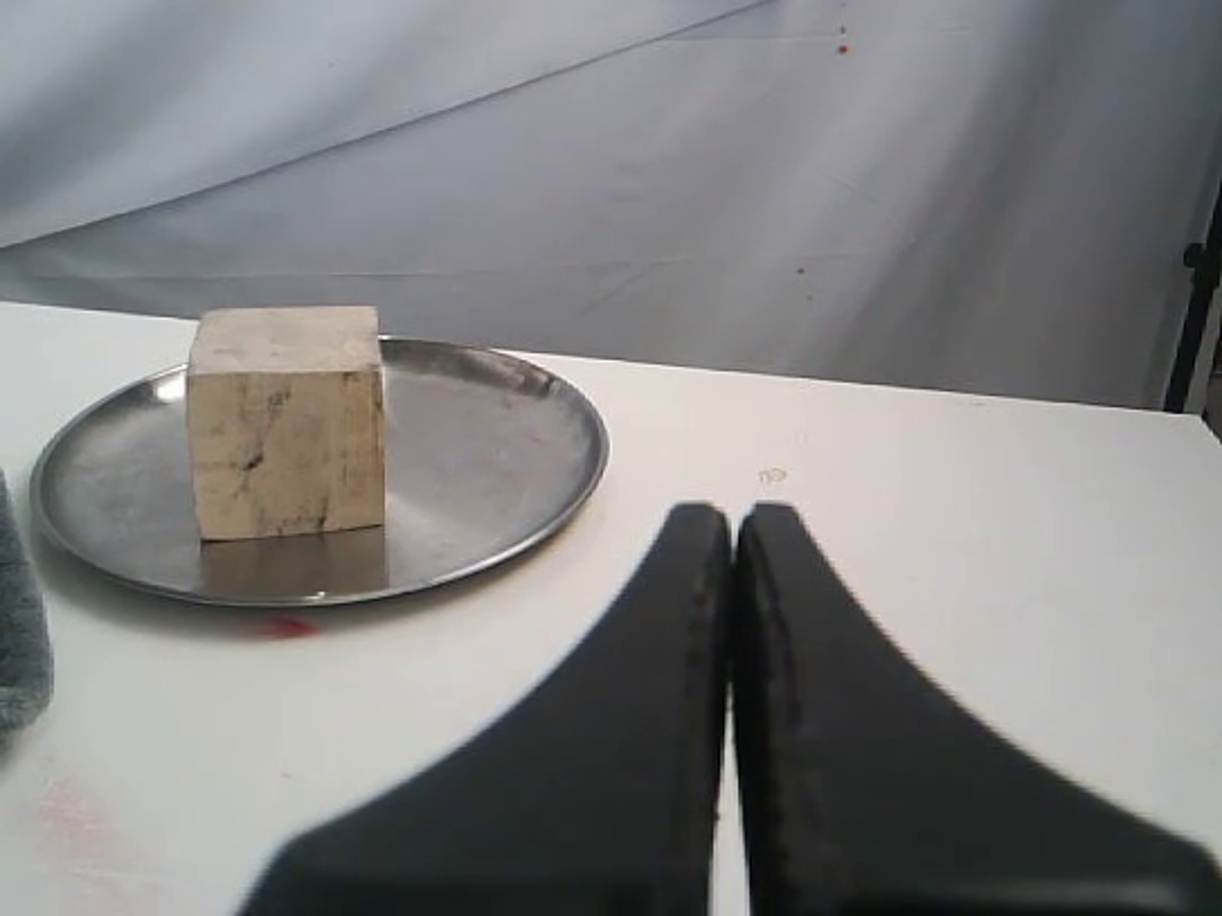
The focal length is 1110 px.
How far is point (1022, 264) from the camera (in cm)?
127.4
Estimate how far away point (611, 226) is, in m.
1.241
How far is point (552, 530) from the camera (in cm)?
50.2
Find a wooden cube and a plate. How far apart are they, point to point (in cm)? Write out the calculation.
Wooden cube: at (282, 381), depth ≈ 47.6 cm
Plate: at (498, 448), depth ≈ 58.6 cm
Offset across the image ≈ 8.1 cm
Depth offset = 58.6 - 47.6 = 11.0 cm
Straight-line distance = sqrt(offset across the image^2 + depth offset^2) = sqrt(8.1^2 + 11.0^2) = 13.7 cm
